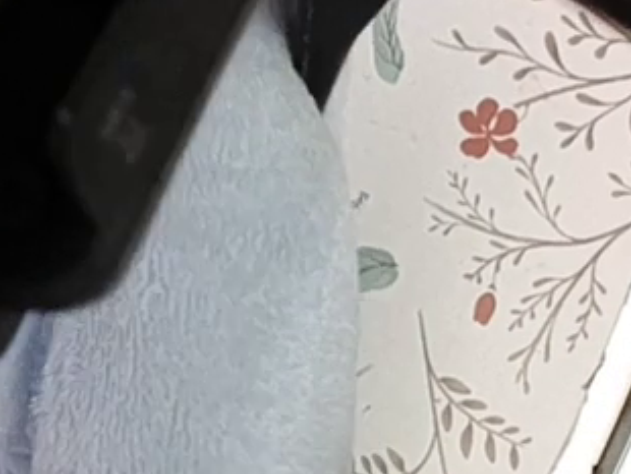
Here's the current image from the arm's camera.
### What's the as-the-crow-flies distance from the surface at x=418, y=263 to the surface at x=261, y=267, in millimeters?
About 73 mm.

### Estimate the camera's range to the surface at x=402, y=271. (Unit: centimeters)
About 17.7 cm.

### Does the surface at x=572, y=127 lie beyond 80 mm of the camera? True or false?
True.

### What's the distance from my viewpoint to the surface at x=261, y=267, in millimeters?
About 114 mm.

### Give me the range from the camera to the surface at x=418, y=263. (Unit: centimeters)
About 17.8 cm.

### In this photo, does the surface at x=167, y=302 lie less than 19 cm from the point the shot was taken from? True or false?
True.

